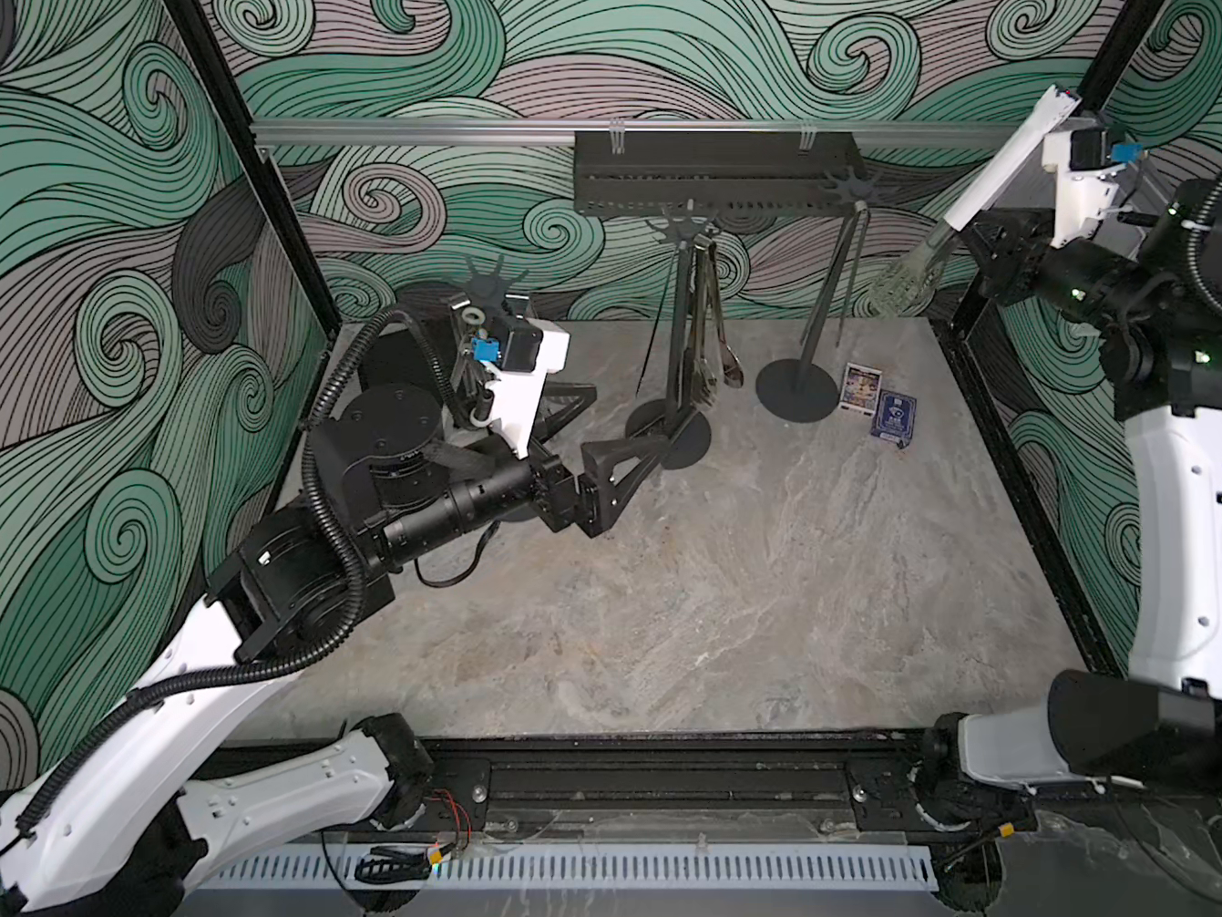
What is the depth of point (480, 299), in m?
0.705
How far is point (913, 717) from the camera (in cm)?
80.6
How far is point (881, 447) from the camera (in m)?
1.078
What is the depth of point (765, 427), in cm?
109.2
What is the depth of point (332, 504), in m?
0.408
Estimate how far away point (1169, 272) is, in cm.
47.2
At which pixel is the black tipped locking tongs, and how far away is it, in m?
(704, 256), 0.750 m
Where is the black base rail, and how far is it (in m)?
(892, 777), 0.759 m
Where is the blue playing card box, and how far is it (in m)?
(893, 418), 1.077 m
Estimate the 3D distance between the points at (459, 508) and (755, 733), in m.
0.583
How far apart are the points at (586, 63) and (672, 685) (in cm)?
82.8
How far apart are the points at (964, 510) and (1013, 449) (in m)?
0.202
